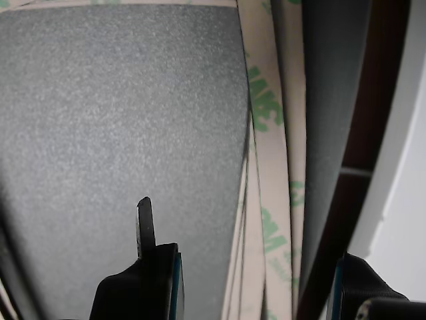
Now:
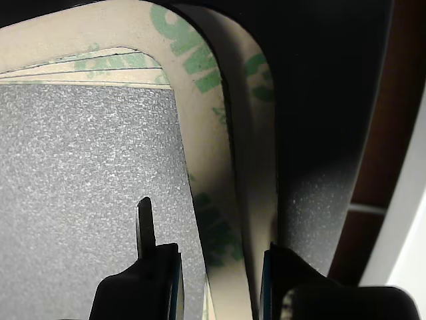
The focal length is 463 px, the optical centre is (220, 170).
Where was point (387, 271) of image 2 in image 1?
[388, 188]
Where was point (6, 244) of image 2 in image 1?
[66, 153]
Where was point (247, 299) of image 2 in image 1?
[286, 165]
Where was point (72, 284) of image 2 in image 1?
[123, 188]
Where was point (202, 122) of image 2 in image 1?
[256, 16]
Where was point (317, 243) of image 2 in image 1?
[332, 139]
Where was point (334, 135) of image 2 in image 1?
[340, 47]
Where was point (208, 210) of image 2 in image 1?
[258, 82]
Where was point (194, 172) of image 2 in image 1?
[249, 52]
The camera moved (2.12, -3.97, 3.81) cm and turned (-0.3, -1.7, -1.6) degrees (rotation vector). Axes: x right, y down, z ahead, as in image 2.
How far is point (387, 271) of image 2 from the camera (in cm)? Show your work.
Same point in image 1: (388, 188)
Lens distortion: too large to triangulate
Depth by eye: about 21.5 cm
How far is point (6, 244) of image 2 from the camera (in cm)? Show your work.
Same point in image 1: (66, 153)
Lens distortion: too large to triangulate
Depth by eye: about 16.1 cm
